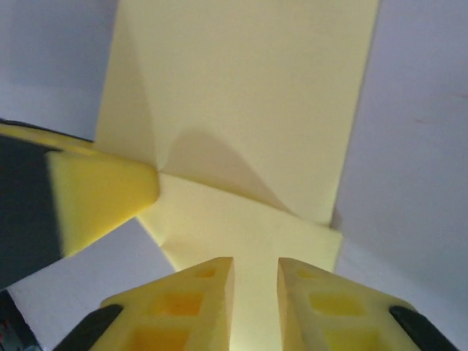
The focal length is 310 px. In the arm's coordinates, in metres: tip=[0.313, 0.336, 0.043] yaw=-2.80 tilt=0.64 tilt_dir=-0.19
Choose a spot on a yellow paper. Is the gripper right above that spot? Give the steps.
Yellow paper: at (232, 85)
Spot straight below the gripper: (297, 239)
Gap right in the image: about -0.029 m
Gap up in the image: about 0.058 m
Image right, in the arm's axes = (cos(yaw), sin(yaw)) = (cos(-2.80), sin(-2.80)) = (-0.942, -0.335)
Image up, in the arm's axes = (-sin(yaw), cos(yaw)) = (0.335, -0.942)
Move = gap right * image right + gap up * image up = -0.029 * (-0.942, -0.335) + 0.058 * (0.335, -0.942) = (0.047, -0.045) m
Goal = tip + move = (0.313, 0.336) + (0.047, -0.045) = (0.360, 0.291) m
Length of the move = sqrt(0.047^2 + (-0.045)^2) = 0.065 m
Lined up (within 0.02 m)? 0.065 >= 0.02, so no
